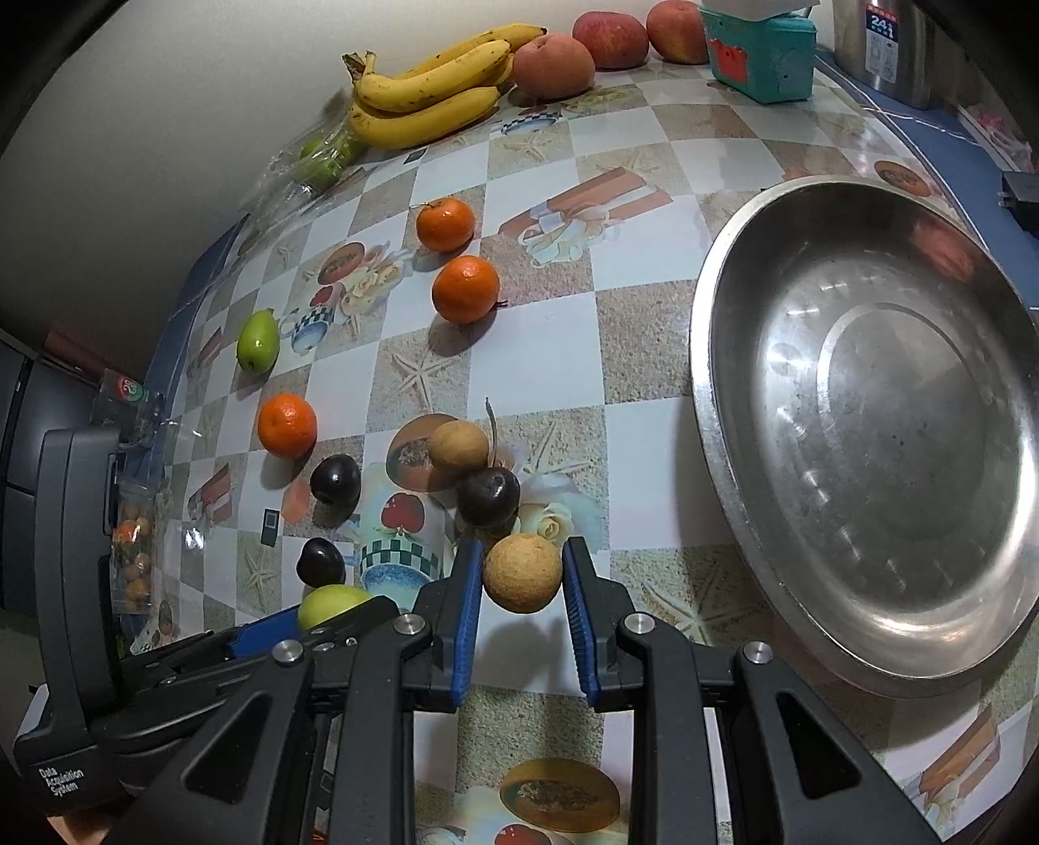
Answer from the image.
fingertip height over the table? 1.4 inches.
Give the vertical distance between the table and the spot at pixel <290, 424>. 1.0 inches.
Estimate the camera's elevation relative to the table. 6.3 inches.
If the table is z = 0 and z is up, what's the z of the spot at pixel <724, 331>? 1.0 inches.
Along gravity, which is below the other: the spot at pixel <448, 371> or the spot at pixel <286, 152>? The spot at pixel <448, 371>.
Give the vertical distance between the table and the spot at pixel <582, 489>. 0.0 inches.
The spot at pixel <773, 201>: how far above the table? 1.3 inches.
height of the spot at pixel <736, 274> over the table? 1.0 inches.
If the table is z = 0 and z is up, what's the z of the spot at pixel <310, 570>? 0.8 inches.
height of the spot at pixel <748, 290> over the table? 0.6 inches.
